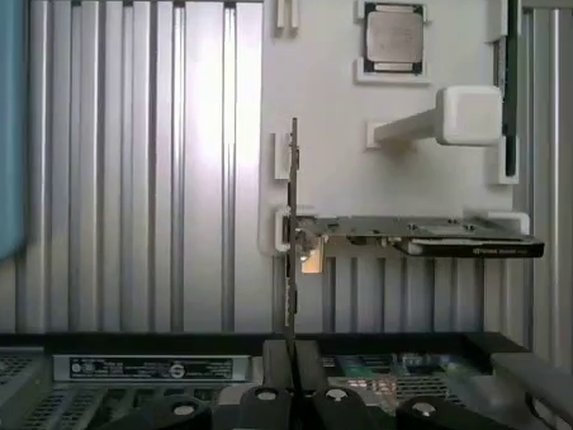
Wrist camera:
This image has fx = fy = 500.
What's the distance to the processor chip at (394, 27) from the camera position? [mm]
371 millimetres
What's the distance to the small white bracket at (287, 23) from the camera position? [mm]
380 millimetres
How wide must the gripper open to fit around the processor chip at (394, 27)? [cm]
4 centimetres
